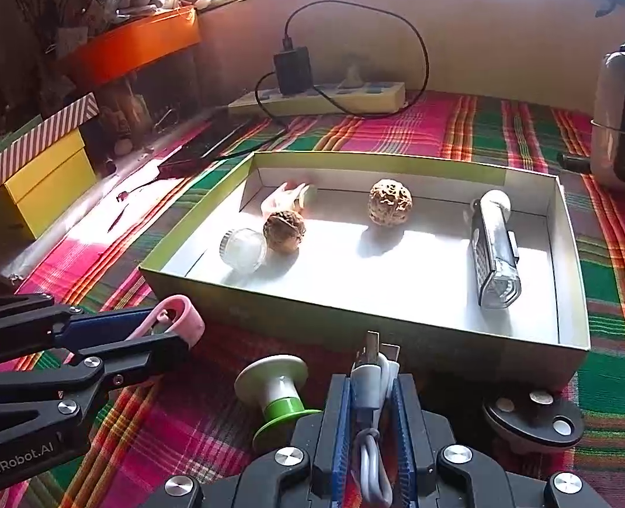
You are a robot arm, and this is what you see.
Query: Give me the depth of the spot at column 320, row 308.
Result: Around 15.4 cm.
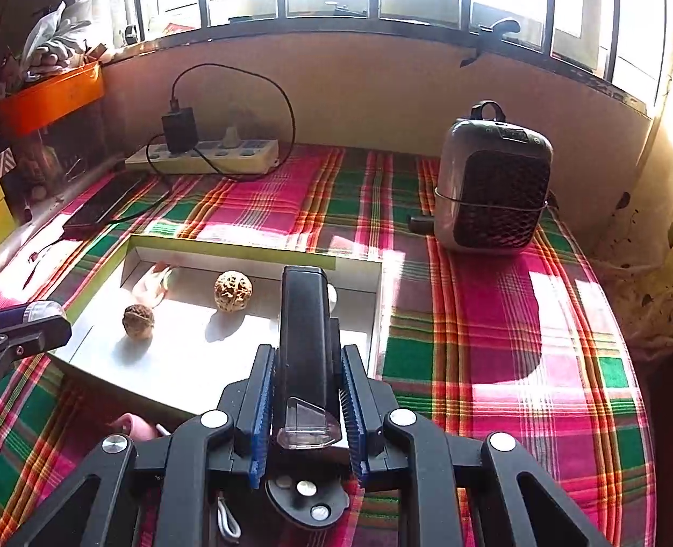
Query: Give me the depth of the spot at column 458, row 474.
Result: Around 6.4 cm.
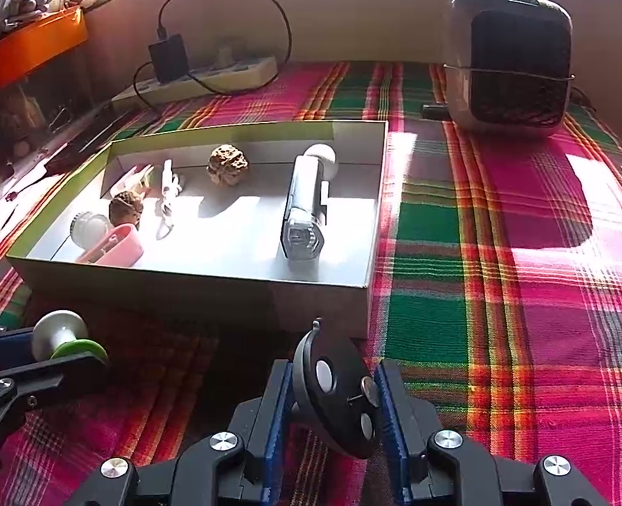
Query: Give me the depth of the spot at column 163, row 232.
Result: Around 23.1 cm.
